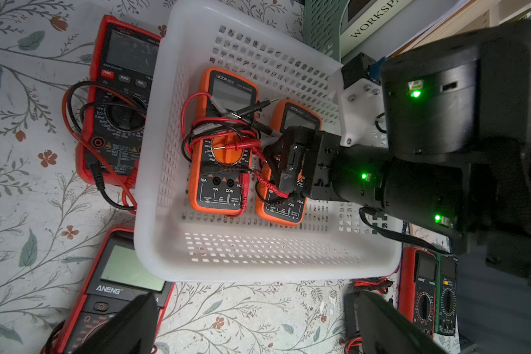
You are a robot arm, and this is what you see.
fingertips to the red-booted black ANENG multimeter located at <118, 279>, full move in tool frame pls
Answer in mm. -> left 142 mm, down 99 mm, forward 97 mm
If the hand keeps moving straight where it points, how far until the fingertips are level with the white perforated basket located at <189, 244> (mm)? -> 118 mm
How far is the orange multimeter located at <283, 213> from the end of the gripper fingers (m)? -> 0.218 m
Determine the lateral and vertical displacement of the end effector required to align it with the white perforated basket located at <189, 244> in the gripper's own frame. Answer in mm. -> left 70 mm, down 74 mm
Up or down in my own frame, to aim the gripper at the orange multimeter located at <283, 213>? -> down
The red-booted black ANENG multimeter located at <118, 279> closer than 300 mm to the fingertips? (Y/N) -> Y
